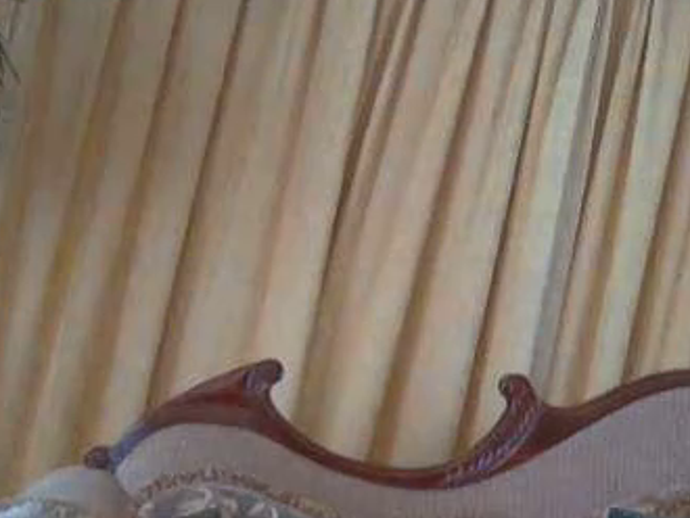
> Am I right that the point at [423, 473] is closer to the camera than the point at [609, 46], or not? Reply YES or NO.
YES.
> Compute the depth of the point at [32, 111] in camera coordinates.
2.32 m.
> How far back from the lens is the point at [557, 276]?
2.38 m.
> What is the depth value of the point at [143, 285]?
2.32 m.
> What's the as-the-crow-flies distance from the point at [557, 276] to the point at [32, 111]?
1.54 m.
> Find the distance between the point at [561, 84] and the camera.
2.42 m.
